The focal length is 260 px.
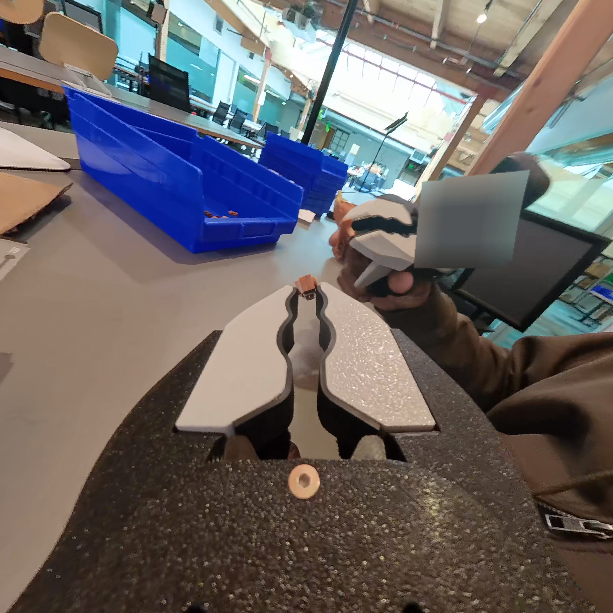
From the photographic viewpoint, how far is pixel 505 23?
12.100 ft

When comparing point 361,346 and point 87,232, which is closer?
point 361,346

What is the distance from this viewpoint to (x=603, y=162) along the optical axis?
137.13 inches

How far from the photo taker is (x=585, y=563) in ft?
0.511

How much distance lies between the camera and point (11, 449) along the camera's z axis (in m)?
0.122

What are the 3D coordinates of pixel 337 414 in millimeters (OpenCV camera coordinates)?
(8, 29, 69)

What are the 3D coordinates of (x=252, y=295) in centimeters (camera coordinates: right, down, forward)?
(-6.5, -1.4, 30.9)

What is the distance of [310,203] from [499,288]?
28.31 inches

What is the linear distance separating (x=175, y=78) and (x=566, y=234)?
3.497m

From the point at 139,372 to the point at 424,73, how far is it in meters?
6.765

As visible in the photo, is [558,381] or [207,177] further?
[207,177]

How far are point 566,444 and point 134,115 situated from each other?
70.6 centimetres

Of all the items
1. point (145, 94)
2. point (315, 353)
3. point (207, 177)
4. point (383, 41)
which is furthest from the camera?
point (383, 41)

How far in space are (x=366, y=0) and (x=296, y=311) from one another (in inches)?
251.02

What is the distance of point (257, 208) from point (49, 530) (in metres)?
0.472

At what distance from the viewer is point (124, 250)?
0.279 m

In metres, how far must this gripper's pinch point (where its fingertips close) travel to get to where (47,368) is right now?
0.164

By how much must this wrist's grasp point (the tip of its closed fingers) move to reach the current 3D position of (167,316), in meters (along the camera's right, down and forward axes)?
(-0.123, 0.018, 0.085)

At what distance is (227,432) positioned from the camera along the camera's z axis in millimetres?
63

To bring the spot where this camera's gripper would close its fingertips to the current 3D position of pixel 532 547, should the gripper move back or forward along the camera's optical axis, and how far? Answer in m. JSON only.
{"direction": "back", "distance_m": 0.099}

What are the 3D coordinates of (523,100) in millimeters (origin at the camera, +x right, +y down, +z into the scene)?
(1090, -1037, 1294)

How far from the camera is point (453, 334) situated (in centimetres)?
36.4

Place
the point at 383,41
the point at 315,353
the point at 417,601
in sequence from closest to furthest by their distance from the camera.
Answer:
the point at 417,601
the point at 315,353
the point at 383,41

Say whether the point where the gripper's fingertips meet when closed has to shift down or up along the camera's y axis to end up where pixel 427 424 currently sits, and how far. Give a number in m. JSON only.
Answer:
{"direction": "down", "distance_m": 0.039}

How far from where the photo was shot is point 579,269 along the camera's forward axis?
27.47 inches

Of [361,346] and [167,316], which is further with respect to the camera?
[167,316]

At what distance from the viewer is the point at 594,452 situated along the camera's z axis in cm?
20.3
